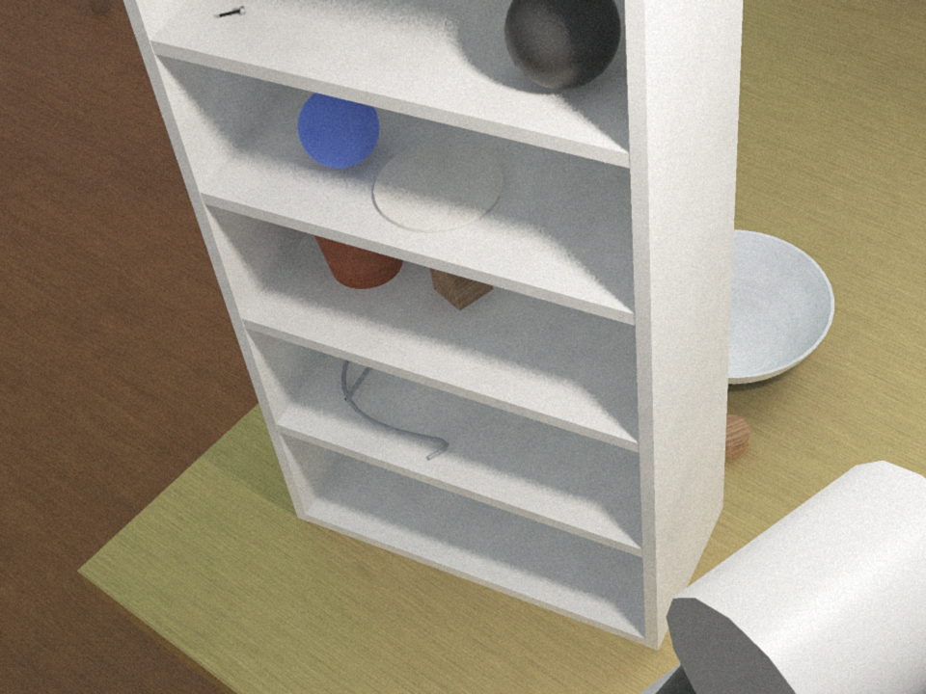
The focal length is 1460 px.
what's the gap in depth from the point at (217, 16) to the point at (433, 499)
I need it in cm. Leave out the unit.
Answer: 38
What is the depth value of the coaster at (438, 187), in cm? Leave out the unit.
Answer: 100
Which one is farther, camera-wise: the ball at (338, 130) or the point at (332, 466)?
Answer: point at (332, 466)
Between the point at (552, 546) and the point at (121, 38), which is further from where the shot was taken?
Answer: point at (121, 38)
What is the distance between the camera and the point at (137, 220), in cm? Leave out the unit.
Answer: 302
